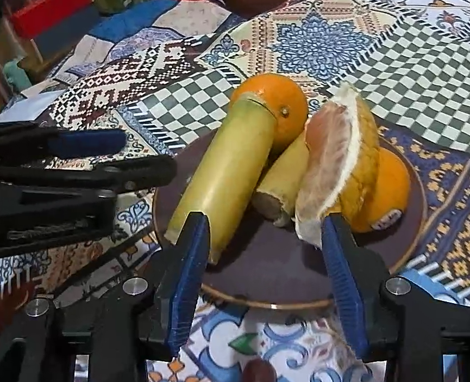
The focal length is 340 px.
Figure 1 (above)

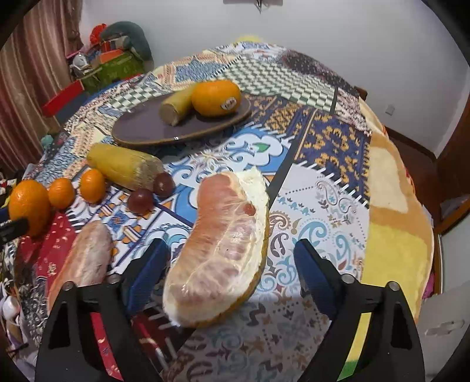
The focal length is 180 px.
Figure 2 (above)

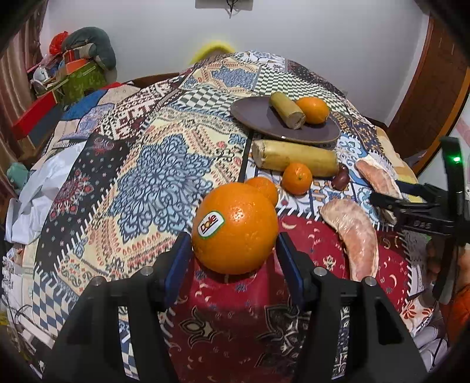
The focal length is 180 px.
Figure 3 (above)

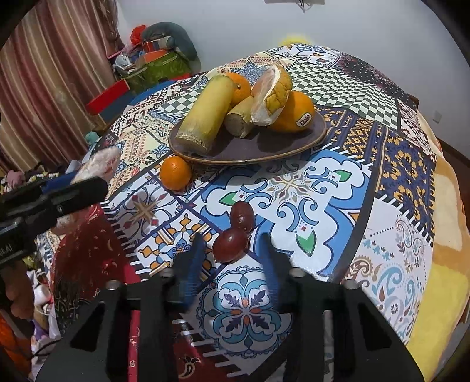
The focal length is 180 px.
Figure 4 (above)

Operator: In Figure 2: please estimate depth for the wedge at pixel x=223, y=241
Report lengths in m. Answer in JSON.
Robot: {"value_m": 0.101}
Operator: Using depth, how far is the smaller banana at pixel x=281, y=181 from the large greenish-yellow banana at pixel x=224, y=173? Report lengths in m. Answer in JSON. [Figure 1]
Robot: {"value_m": 0.038}
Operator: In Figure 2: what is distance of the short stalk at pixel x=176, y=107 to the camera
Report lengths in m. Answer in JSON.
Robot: {"value_m": 0.193}
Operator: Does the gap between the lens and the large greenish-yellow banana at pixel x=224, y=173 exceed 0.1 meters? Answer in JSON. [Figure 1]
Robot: {"value": true}
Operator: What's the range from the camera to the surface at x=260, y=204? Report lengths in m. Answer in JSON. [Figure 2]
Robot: {"value_m": 0.117}
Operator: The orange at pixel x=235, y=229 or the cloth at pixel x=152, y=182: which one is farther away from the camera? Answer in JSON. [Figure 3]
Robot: {"value": "cloth"}
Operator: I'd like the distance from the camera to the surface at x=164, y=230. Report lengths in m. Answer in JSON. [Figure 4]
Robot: {"value_m": 0.152}
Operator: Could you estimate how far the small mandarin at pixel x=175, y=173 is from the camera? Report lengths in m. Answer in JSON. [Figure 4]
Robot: {"value_m": 0.164}
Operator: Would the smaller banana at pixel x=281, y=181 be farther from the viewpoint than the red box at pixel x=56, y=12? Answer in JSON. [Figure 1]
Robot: {"value": false}
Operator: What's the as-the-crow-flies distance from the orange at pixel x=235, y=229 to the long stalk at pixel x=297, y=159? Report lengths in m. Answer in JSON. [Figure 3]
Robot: {"value_m": 0.132}
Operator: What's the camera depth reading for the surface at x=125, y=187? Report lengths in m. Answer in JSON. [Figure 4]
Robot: {"value_m": 0.192}
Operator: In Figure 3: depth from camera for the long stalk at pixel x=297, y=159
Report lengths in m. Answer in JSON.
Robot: {"value_m": 0.197}
